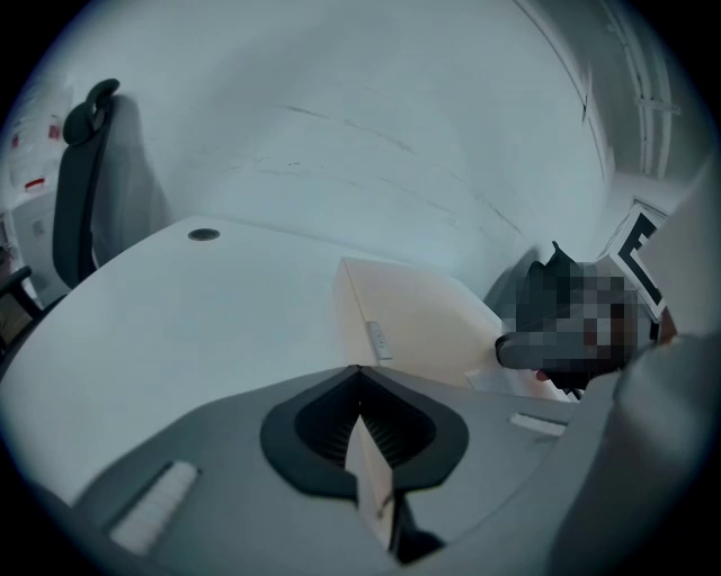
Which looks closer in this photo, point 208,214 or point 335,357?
point 335,357

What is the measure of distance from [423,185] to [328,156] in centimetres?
27.1

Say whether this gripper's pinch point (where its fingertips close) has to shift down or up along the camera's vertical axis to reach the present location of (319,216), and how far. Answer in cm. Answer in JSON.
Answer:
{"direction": "up", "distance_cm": 23.4}

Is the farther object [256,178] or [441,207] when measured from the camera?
[441,207]

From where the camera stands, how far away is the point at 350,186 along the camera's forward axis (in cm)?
40.5

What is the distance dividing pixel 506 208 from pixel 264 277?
0.83m

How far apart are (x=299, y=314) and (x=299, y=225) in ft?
0.98

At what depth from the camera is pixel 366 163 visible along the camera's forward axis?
0.38 m

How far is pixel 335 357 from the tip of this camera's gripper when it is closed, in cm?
9.3

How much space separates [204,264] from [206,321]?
12.4cm

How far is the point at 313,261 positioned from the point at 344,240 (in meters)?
0.16

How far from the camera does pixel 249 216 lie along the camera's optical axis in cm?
38.8

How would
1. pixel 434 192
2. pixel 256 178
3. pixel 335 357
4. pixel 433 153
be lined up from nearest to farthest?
pixel 335 357 < pixel 256 178 < pixel 433 153 < pixel 434 192

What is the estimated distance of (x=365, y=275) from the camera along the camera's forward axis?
22.1 cm

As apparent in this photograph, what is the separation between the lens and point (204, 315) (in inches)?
6.23

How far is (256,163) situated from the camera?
1.070ft

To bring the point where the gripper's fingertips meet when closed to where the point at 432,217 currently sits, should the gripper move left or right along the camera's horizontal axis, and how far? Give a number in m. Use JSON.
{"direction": "right", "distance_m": 0.219}

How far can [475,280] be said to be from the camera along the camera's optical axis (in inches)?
26.77

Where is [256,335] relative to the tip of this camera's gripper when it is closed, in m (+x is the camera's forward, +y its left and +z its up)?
(0.062, 0.126, -0.006)

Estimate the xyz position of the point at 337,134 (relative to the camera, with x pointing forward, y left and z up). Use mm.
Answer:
(330, 54, 362)

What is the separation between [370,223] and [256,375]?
1.444 feet

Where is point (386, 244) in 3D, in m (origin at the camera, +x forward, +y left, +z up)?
(0.512, -0.083, 0.121)

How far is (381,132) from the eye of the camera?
0.34 m

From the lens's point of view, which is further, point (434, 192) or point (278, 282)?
point (434, 192)

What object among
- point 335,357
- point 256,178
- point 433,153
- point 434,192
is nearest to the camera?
point 335,357

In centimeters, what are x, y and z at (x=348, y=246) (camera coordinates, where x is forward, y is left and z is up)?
(49.0, 3.3, 10.9)

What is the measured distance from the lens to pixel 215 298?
0.18m
